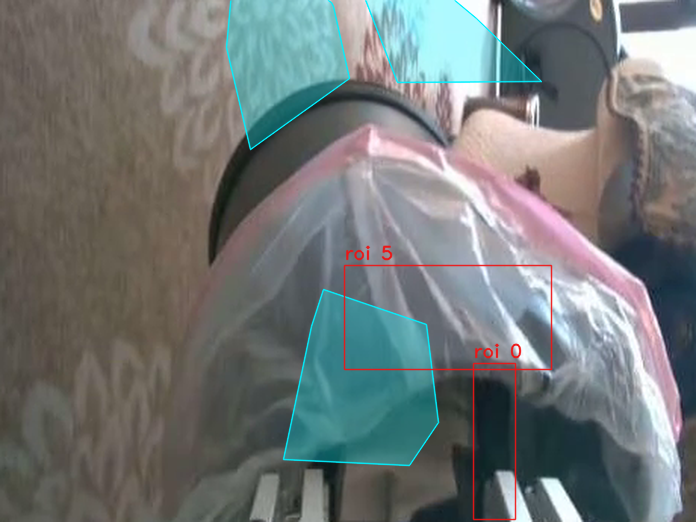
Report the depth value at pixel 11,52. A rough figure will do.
I'd estimate 39 cm.
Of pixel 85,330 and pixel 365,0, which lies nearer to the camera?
Pixel 85,330, by the look of it.
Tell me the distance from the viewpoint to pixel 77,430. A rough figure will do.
Depth: 45 cm.
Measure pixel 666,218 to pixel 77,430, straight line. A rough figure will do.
It's about 73 cm.
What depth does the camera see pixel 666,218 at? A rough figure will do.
65 cm from the camera.
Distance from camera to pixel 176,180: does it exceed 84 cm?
No
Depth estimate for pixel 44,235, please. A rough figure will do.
Looks like 42 cm.
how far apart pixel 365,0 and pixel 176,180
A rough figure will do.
approx 55 cm
